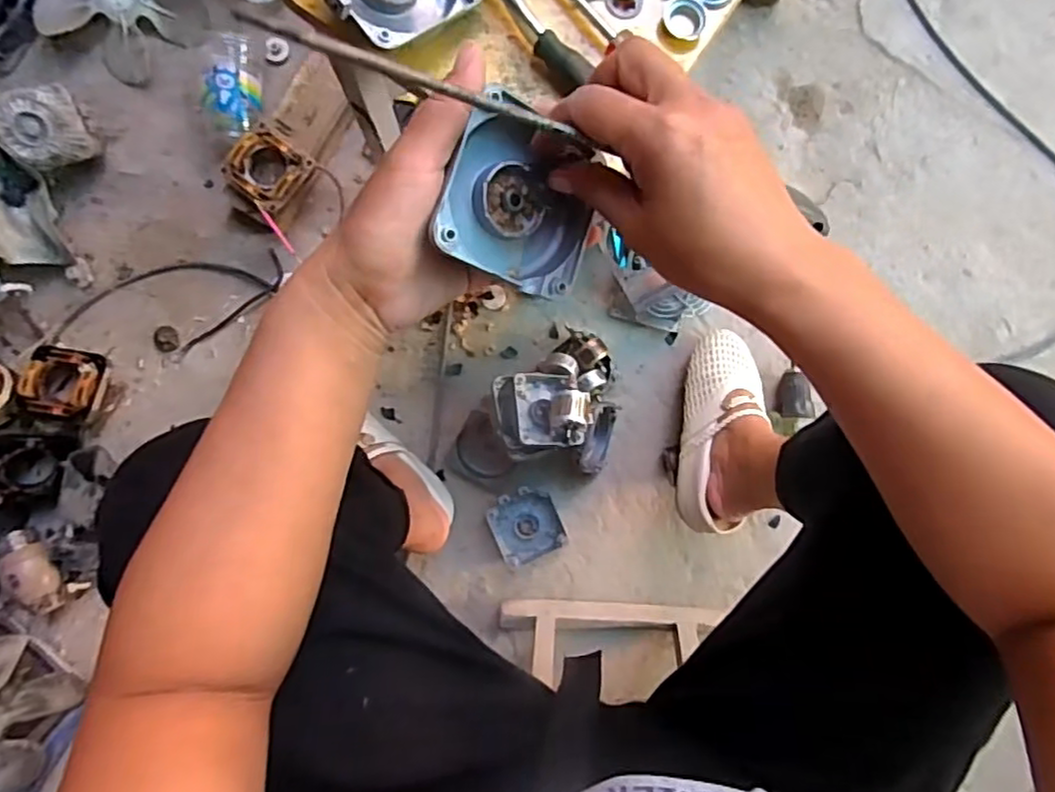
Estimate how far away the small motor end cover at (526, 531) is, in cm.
82.9
